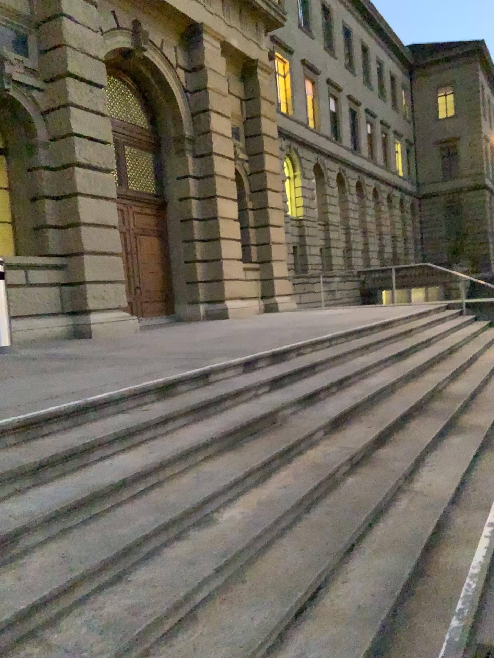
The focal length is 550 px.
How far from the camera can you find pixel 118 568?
7.45ft

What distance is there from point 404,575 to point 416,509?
0.76 meters

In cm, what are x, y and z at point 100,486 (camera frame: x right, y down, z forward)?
(-72, 81, 269)

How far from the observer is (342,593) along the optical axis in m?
2.52

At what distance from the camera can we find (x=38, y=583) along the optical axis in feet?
6.53

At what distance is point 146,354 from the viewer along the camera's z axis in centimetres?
493

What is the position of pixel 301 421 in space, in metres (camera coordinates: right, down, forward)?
(0.41, 0.74, 4.05)

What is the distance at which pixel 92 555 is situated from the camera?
2.27 meters

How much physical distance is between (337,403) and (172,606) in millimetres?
2521

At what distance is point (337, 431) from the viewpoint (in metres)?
4.20

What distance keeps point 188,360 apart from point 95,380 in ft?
2.99

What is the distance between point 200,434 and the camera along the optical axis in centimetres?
348

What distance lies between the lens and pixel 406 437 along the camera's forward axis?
4.52 metres

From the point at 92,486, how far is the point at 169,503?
39 cm

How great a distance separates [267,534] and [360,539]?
0.56 metres

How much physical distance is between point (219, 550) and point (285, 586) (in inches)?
13.0

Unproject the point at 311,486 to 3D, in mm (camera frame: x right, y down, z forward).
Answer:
(400, 1004, 3348)

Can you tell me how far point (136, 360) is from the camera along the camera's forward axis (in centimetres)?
474
